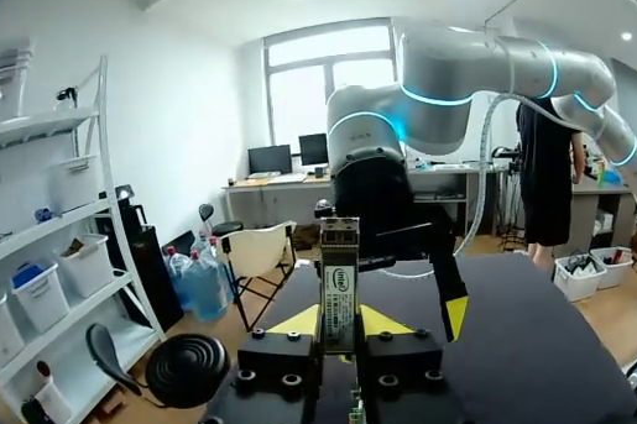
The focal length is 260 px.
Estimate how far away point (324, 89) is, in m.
3.04
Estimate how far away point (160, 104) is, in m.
1.81
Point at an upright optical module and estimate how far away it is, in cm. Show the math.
Location: (340, 265)
Edge pixels: (320, 285), (356, 286)
Size in the image = sqrt((356 - 320)**2 + (286 - 285)**2) = 36 px
Physical size ~ 1.6 cm
Distance = focal length * physical size / size in the image = 260 * 1.6 / 36 = 11.6 cm
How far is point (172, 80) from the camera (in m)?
1.91
